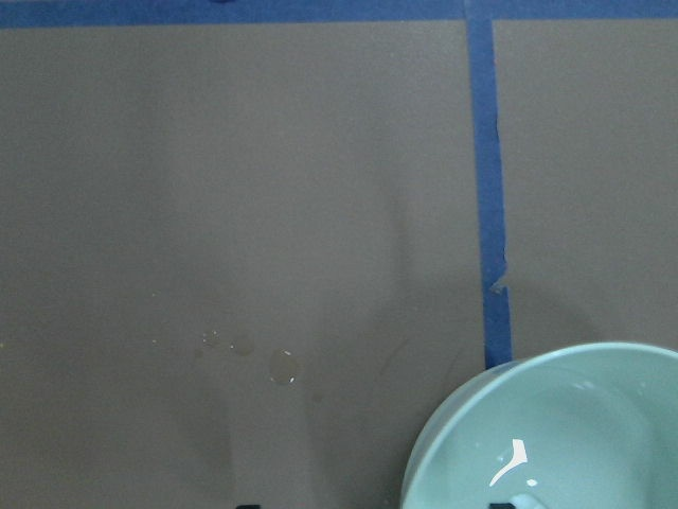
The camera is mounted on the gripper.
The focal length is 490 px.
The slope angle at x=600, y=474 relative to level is 7 degrees.
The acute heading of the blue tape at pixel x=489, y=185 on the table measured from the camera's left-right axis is 87 degrees.
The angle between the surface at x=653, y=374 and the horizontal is 69 degrees.
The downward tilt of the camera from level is 86 degrees.
